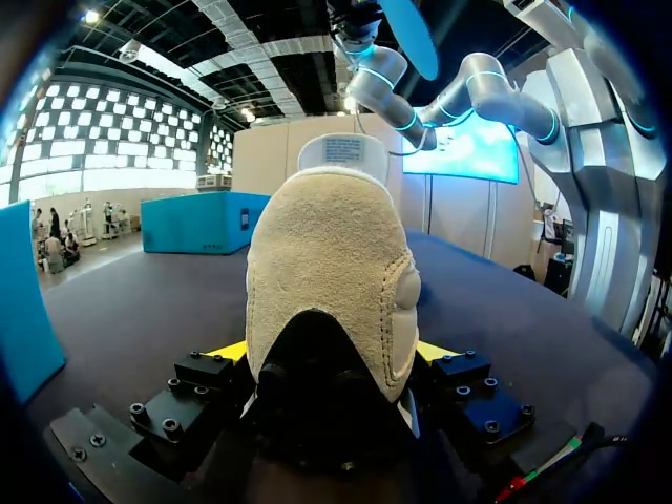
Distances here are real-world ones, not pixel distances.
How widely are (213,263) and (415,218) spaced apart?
2.139m

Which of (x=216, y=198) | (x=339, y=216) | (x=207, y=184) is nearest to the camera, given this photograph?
(x=339, y=216)

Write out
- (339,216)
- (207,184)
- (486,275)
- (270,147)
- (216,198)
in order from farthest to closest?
(207,184) > (270,147) > (216,198) > (486,275) > (339,216)

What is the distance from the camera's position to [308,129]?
2.189 m

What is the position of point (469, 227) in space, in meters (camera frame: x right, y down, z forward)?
(1.521, -0.336, 2.139)

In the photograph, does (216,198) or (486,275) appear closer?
(486,275)

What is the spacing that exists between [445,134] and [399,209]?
931mm

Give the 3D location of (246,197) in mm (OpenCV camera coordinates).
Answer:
(-230, -156, 537)

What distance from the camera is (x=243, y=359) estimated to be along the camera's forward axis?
82 mm

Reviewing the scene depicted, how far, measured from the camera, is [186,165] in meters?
5.393

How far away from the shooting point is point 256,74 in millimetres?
3704

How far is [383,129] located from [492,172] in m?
1.176

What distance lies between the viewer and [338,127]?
2108 mm

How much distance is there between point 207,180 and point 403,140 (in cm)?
370.4

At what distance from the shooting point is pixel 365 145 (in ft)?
0.547

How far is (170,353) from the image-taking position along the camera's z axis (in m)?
0.133

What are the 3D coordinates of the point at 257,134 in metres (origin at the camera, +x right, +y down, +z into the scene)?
(-0.940, -1.512, 2.332)

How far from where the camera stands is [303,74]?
4214 mm

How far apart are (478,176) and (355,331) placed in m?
1.918

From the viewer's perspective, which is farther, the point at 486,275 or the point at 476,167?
the point at 476,167

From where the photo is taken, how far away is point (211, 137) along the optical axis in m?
5.798

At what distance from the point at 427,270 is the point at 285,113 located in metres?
7.451
